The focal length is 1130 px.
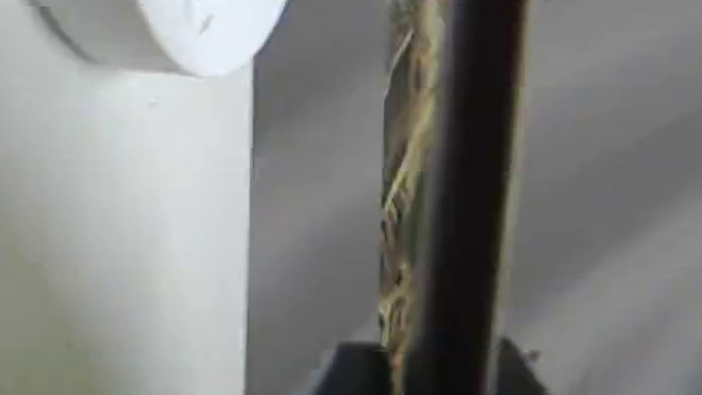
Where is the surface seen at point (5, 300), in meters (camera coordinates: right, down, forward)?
(-0.093, 0.028, 0.312)

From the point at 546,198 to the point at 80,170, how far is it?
0.984 m

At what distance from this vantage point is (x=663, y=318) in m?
1.295

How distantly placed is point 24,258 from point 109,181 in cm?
4.7

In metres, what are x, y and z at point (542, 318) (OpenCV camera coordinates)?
(0.223, 0.141, 1.324)

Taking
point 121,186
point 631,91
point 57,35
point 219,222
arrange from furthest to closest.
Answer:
point 631,91
point 219,222
point 121,186
point 57,35

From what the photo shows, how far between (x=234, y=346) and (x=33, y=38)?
21.1 centimetres

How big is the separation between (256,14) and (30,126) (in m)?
0.093

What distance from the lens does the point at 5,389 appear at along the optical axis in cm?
31.9

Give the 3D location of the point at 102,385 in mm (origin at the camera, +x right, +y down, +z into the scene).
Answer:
(-80, 61, 375)

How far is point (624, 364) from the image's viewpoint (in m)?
1.320

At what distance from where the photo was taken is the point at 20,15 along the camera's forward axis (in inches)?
11.78

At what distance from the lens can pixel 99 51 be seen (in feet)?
1.061

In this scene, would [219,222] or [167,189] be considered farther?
[219,222]

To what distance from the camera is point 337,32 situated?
4.035 feet

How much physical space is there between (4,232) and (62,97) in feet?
0.139

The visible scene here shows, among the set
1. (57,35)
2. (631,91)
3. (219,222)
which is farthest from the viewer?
(631,91)

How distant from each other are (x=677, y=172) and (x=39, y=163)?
40.15 inches

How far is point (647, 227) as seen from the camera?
4.149 ft

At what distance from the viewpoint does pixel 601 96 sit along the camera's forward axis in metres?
1.224

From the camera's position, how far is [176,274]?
0.418 m

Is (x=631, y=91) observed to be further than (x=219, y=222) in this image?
Yes
